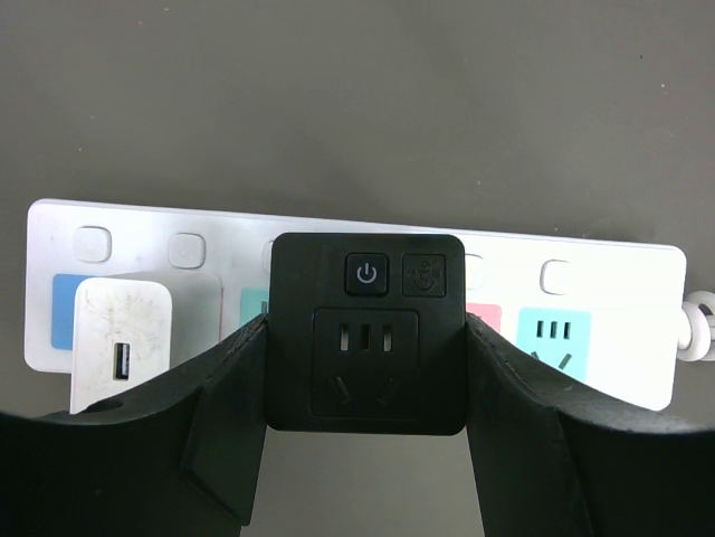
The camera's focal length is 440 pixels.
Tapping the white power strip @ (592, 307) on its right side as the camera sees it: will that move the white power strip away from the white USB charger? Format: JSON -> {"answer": "no"}
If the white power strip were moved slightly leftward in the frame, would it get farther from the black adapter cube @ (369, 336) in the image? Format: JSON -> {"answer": "no"}
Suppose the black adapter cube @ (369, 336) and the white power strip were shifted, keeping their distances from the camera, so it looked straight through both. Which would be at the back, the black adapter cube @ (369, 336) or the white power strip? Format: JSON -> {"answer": "the white power strip"}
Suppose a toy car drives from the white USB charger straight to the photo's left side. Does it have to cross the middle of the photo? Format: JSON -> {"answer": "no"}
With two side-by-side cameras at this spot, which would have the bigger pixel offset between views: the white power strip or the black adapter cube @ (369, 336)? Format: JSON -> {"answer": "the black adapter cube"}
